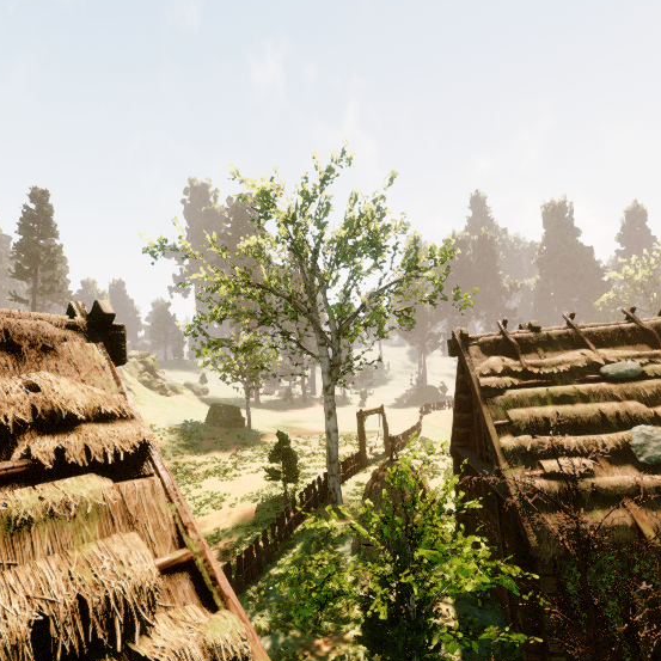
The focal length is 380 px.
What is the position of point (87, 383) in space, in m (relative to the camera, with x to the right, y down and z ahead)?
(-2.71, 0.60, 4.21)

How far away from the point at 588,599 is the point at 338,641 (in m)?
6.58

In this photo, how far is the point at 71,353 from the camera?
14.6 feet

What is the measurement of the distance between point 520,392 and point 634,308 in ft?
16.3

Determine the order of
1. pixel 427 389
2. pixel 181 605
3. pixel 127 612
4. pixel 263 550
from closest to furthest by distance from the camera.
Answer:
1. pixel 127 612
2. pixel 181 605
3. pixel 263 550
4. pixel 427 389

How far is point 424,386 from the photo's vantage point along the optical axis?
7744 cm

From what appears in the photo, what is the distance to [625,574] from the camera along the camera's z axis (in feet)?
24.4

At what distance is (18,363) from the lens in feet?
13.0

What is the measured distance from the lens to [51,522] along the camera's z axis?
2.78 metres

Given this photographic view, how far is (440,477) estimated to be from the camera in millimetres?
22457

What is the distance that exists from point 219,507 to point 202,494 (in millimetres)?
2338

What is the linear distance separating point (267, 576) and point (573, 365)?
1216 cm

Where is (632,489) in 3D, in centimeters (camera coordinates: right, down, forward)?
(619, 328, 772)

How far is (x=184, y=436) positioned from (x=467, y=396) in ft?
93.0

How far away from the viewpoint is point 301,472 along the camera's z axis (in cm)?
2400

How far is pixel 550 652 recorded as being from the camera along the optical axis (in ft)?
24.0

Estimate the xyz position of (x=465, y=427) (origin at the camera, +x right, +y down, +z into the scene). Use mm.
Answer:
(5156, 3753, 14474)

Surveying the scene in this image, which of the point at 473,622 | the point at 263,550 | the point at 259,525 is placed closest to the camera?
the point at 473,622

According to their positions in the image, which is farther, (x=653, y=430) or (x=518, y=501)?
(x=653, y=430)

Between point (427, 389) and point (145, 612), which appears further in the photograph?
point (427, 389)

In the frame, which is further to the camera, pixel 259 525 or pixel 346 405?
pixel 346 405

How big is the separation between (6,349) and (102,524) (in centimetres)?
232

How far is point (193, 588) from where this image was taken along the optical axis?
3123 mm
